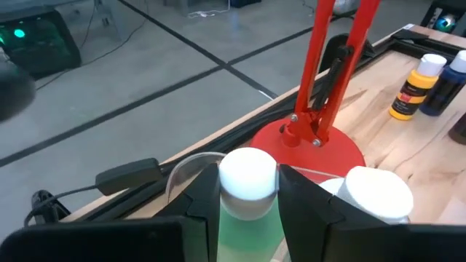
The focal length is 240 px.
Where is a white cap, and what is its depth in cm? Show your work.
Position in the image: (432, 61)
Endpoints: (426, 75), (436, 55)
Span in the image = √((436 − 426)² + (75 − 55)²) = 22 px
Physical span ≈ 3.0 cm
Depth = focal length × physical span ÷ span in the image = 240 × 3.0 ÷ 22 = 32.7 cm
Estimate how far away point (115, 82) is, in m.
2.054
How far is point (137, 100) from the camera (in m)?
1.855
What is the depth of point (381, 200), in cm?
9.5
